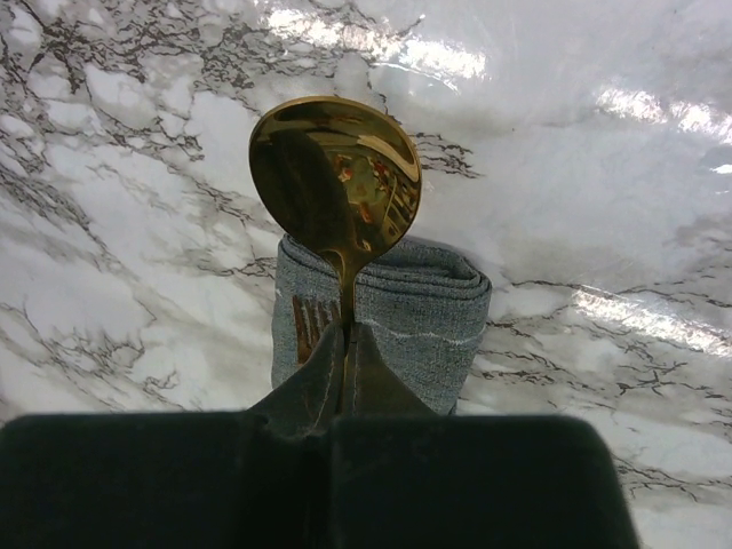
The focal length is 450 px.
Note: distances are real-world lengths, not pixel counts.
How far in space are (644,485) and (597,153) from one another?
0.148 meters

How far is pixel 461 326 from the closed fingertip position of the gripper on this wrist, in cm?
4.6

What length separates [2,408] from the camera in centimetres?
34.7

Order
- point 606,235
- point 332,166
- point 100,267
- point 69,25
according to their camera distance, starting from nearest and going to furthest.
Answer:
point 332,166, point 606,235, point 69,25, point 100,267

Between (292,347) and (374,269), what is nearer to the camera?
(374,269)

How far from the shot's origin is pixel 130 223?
0.234m

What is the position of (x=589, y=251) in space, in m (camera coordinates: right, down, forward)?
(0.083, -0.010, 0.168)

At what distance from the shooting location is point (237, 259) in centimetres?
22.0

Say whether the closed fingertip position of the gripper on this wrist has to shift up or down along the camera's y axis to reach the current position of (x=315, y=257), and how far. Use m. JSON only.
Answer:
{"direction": "up", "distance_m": 0.027}

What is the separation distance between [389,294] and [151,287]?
0.493 ft

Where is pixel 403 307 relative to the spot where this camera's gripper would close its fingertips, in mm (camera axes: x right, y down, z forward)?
(19, -8, 20)

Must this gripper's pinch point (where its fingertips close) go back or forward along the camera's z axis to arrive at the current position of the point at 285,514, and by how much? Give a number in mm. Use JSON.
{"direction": "back", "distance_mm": 95}

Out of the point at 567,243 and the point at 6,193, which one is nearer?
the point at 567,243

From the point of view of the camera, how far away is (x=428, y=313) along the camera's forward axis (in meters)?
0.168

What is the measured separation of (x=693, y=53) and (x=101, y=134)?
24.6 centimetres

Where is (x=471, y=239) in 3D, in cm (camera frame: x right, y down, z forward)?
(4.1, -1.5, 18.1)

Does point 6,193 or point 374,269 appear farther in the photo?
point 6,193

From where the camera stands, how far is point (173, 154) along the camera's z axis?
0.210 meters

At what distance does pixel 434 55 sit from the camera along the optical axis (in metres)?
0.160

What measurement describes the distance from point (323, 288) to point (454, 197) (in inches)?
2.46

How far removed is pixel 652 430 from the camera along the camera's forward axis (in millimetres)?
186

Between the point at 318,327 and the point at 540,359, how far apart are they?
0.095 meters

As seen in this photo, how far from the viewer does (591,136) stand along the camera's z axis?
0.154 metres

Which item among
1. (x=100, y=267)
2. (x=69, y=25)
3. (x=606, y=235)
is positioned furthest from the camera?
(x=100, y=267)

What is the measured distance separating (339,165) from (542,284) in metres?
0.108

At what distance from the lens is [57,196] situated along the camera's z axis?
243mm

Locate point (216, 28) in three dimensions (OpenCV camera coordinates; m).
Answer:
(-0.062, -0.101, 0.181)
